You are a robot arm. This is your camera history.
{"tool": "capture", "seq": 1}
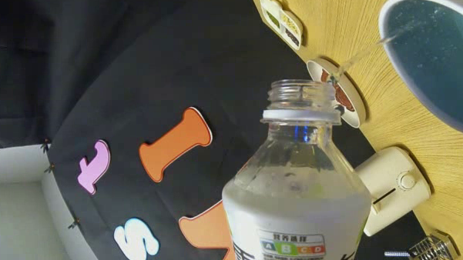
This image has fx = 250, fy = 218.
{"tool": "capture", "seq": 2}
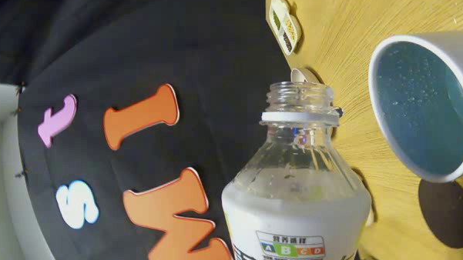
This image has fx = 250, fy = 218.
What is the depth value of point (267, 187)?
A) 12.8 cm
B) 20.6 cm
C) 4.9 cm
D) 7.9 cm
D

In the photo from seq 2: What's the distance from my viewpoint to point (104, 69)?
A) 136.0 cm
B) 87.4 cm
B

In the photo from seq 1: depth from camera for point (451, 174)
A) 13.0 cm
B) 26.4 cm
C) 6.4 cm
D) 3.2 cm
B

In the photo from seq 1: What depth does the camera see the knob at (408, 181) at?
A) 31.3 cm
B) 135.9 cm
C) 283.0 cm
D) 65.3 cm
A

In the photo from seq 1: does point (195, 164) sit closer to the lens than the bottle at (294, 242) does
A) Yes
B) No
B

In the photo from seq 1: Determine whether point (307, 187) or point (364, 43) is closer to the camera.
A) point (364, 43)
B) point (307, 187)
B

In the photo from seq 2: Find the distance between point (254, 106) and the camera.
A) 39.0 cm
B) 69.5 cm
B

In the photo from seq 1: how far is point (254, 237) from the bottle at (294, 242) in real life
1.4 cm

